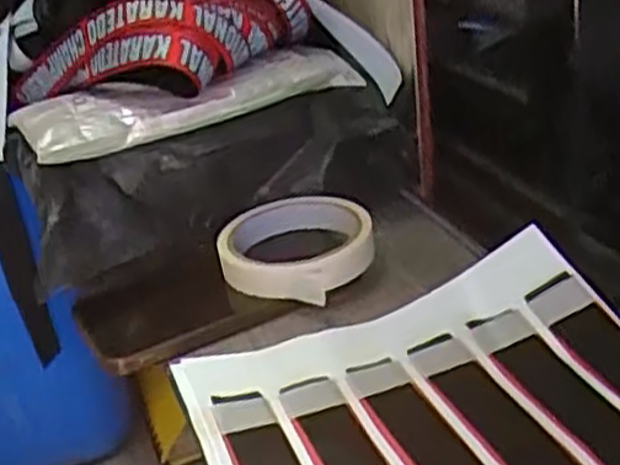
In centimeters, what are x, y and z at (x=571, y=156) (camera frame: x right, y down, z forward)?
(14.2, -4.1, 47.6)

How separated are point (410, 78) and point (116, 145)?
19.6cm

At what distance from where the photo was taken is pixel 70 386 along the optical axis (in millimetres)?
782

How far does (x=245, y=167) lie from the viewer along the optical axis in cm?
56.2

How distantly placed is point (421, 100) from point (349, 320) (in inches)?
6.63

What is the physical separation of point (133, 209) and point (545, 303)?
0.261 metres

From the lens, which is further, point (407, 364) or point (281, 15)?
point (281, 15)

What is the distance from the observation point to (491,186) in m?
0.526

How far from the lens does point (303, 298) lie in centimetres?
49.8

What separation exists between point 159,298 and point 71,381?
0.933ft

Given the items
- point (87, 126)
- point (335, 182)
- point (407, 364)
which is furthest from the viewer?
point (335, 182)

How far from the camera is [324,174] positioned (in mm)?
573

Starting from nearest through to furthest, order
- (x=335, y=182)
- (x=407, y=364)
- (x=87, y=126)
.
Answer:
(x=407, y=364) → (x=87, y=126) → (x=335, y=182)

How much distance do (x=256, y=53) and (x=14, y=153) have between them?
190mm

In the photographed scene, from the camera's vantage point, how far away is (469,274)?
47.6cm

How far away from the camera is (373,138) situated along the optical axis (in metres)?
0.571

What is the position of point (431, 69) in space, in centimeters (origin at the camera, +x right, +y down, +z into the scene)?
(7.6, -10.2, 54.6)

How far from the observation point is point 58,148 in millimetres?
514

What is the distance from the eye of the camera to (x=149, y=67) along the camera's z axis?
1.732 feet

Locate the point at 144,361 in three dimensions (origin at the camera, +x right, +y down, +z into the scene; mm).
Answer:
(-89, 69, 465)

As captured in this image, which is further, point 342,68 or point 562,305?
point 342,68

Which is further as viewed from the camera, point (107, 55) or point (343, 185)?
point (343, 185)

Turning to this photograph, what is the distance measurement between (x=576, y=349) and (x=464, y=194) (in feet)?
0.452
